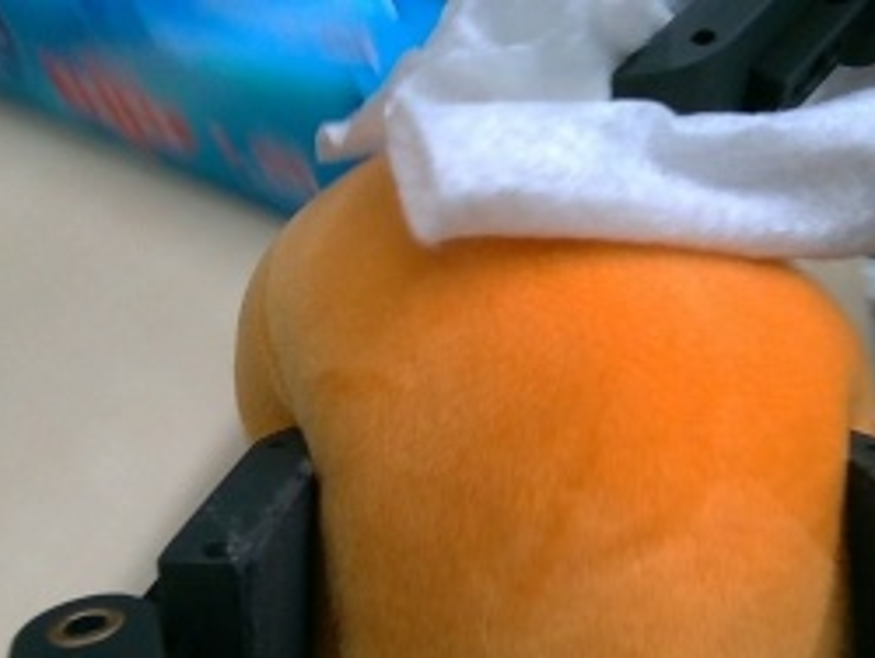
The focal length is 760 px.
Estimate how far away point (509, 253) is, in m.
0.10
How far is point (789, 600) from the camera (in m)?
0.08
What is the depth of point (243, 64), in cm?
25.1
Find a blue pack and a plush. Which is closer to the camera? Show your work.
Blue pack: pixel (208, 78), depth ≈ 25.6 cm
Plush: pixel (575, 404), depth ≈ 7.6 cm
Depths: 7.6 < 25.6
Closer: plush
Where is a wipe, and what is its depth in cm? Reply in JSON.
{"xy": [848, 176], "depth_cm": 10.5}
